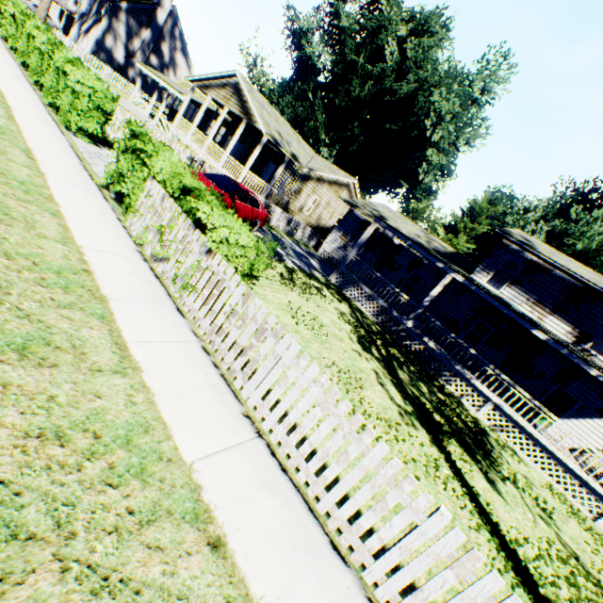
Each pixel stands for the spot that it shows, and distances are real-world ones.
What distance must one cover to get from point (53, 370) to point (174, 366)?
1320 millimetres

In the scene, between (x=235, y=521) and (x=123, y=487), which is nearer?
(x=123, y=487)

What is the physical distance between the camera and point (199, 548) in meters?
2.49

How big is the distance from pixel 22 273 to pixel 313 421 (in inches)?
157

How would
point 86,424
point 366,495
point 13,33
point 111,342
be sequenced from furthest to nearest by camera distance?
point 13,33 > point 111,342 > point 366,495 > point 86,424

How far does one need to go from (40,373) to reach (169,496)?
5.46 ft

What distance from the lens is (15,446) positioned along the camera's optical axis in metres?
2.29

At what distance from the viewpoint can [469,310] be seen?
1847 centimetres

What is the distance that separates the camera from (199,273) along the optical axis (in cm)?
518

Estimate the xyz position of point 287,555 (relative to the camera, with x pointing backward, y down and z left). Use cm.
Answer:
(-292, 246, 13)

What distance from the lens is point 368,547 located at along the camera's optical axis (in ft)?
10.6

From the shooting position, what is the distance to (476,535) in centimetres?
547

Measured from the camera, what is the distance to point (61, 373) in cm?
297

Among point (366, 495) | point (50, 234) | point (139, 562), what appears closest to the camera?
point (139, 562)

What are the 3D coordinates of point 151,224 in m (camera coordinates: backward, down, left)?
(-6.02, -1.53, 3.00)

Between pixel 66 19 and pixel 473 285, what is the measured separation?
66.6 metres

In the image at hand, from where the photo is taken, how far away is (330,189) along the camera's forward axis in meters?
25.9

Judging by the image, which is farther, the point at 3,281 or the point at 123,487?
the point at 3,281

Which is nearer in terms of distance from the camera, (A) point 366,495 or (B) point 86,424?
(B) point 86,424

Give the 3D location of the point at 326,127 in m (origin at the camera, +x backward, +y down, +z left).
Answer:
(-53.19, -30.67, -4.40)

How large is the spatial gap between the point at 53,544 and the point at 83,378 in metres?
1.47

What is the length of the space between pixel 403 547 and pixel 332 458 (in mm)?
1727

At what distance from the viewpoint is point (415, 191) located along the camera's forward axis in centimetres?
5422
